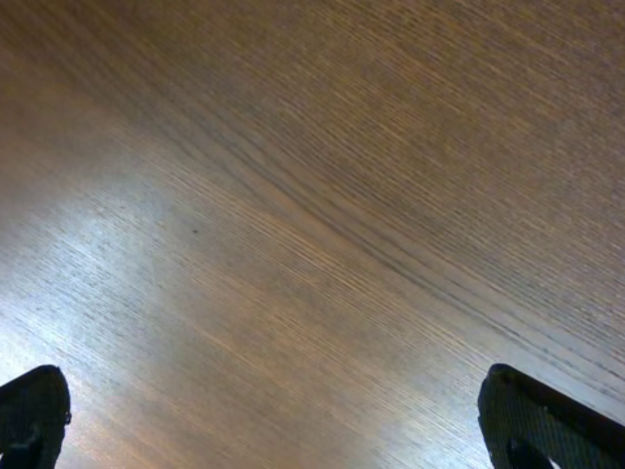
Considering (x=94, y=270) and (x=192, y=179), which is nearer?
(x=192, y=179)

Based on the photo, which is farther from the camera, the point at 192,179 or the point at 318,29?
the point at 192,179

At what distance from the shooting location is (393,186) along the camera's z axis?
0.702 ft

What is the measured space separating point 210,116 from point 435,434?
0.226 metres

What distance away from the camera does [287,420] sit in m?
0.281

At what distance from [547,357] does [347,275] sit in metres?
0.111

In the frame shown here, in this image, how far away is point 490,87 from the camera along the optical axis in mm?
191

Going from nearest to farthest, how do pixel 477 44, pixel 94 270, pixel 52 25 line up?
pixel 477 44, pixel 52 25, pixel 94 270

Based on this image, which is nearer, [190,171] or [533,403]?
[533,403]

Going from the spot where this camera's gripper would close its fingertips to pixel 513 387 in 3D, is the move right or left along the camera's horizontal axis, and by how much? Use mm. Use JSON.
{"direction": "right", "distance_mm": 48}

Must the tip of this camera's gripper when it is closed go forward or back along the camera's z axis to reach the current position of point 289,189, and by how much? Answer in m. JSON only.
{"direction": "forward", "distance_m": 0.131}

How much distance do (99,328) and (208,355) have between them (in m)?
0.086

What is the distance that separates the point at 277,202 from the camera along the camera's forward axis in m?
0.230

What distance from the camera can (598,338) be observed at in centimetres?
21.8

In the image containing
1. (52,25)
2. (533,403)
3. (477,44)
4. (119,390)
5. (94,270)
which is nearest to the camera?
(533,403)

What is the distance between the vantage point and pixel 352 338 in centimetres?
24.8

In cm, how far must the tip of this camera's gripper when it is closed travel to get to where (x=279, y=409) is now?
20.2

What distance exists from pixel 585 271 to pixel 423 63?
12.4cm

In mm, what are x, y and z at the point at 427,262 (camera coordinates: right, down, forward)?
(59, 14, 223)

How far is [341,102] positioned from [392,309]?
0.372 ft

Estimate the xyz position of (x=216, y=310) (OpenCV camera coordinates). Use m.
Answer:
(-0.061, 0.048, 0.263)

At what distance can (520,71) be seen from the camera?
18.6cm

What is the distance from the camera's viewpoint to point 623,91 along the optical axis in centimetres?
18.2

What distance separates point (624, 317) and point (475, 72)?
0.136m

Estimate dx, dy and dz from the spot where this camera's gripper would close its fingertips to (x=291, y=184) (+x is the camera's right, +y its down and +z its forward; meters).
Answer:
(-0.003, -0.061, 0.130)

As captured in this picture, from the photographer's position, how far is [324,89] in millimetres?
205

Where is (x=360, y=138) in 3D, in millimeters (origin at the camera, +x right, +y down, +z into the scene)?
(23, -47, 210)
